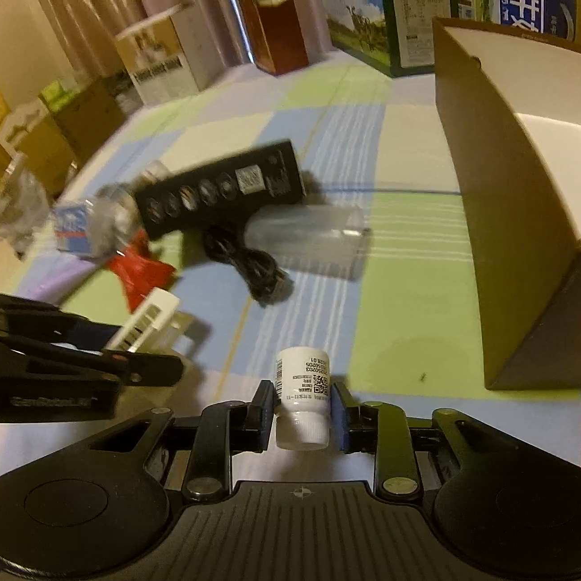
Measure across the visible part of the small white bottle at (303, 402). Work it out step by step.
Physical size ≈ 4.2 cm
Edge pixels: (303, 346), (303, 451)
Apparent size = 451 - 346 = 105 px
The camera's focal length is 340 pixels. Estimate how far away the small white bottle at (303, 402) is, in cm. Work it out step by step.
Distance from the camera = focal length × physical size / apparent size = 340 × 4.2 / 105 = 13.6 cm
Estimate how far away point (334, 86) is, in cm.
39.8
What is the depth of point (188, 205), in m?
0.222
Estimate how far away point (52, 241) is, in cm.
36.3
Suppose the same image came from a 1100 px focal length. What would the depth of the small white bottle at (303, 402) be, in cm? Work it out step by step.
Distance from the camera = focal length × physical size / apparent size = 1100 × 4.2 / 105 = 44.0 cm
